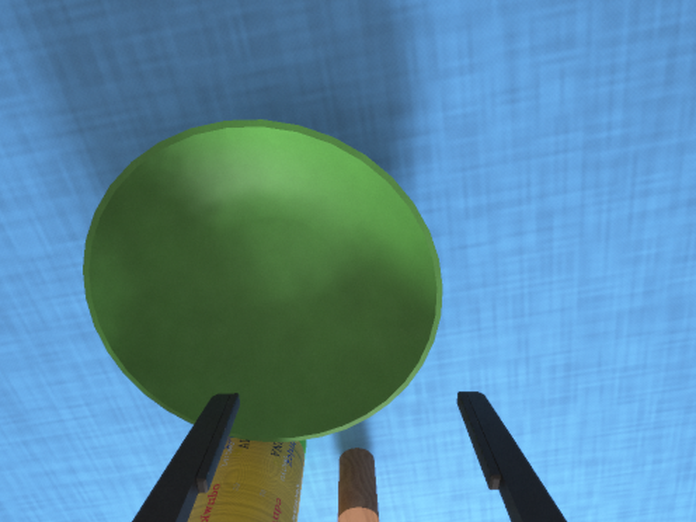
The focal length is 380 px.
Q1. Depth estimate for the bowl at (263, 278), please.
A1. Its depth is about 23.1 centimetres.

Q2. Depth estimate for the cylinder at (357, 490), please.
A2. Its depth is about 25.3 centimetres.

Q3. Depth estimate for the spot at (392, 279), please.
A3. Its depth is about 22.0 centimetres.

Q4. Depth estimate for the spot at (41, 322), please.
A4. Its depth is about 24.6 centimetres.

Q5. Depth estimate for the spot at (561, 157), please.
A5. Its depth is about 21.0 centimetres.

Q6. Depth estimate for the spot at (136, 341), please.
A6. Its depth is about 21.7 centimetres.

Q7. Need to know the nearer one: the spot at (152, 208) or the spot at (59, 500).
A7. Looks like the spot at (152, 208).

